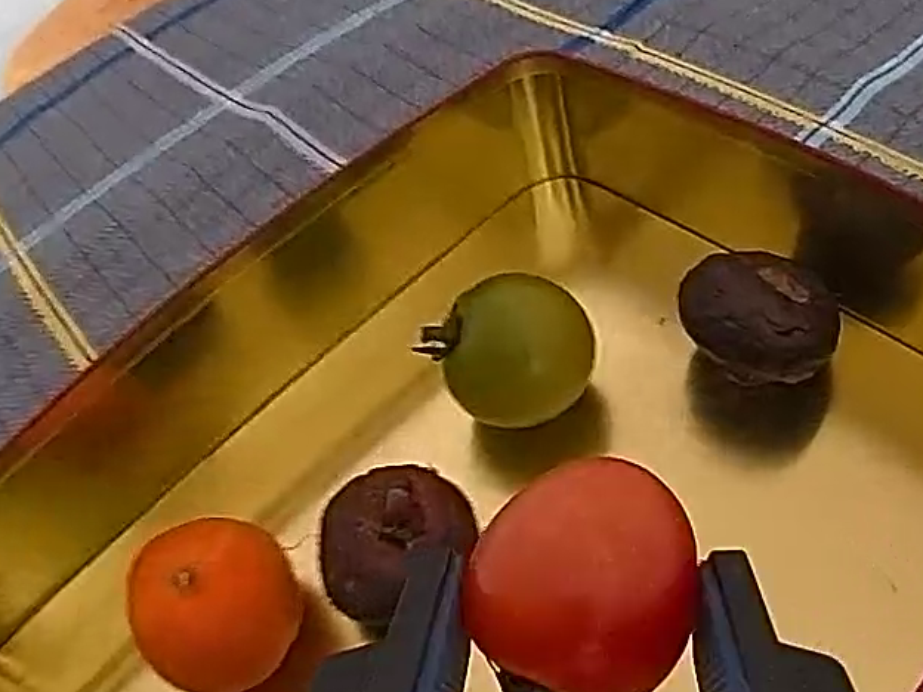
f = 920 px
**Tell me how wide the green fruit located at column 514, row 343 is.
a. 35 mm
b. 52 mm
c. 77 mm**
a.

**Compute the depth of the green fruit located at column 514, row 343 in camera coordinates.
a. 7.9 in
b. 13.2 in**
a.

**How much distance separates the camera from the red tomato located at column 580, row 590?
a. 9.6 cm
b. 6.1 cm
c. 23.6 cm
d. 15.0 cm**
a.

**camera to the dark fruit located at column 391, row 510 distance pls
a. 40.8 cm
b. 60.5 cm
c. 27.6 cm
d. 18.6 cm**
d.

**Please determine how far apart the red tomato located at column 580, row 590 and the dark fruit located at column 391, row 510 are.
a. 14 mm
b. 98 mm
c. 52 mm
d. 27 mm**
b.

